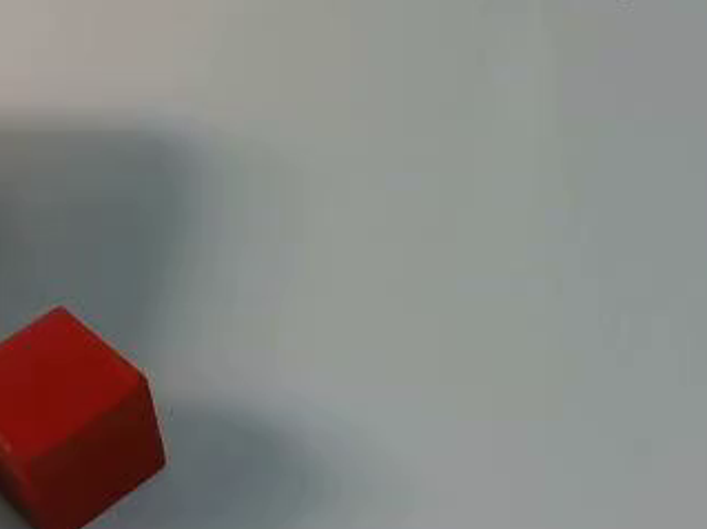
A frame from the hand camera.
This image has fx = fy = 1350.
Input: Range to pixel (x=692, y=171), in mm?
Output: 582 millimetres
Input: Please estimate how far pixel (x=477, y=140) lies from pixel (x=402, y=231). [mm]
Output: 68 millimetres
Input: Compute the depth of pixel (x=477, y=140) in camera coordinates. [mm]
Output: 604 millimetres
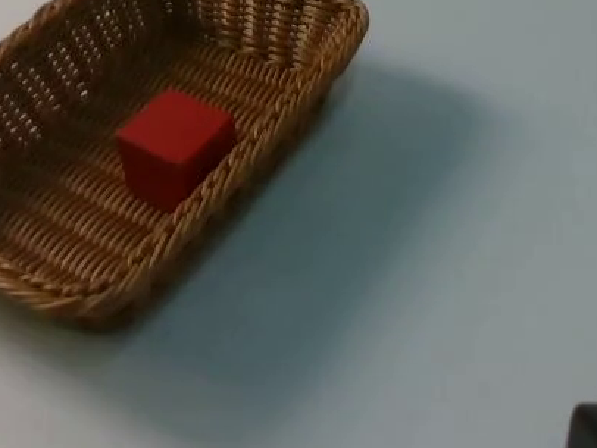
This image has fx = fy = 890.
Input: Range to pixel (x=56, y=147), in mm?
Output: 586 millimetres
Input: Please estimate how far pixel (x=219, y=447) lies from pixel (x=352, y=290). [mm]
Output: 119 millimetres
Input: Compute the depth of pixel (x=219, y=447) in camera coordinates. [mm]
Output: 438 millimetres
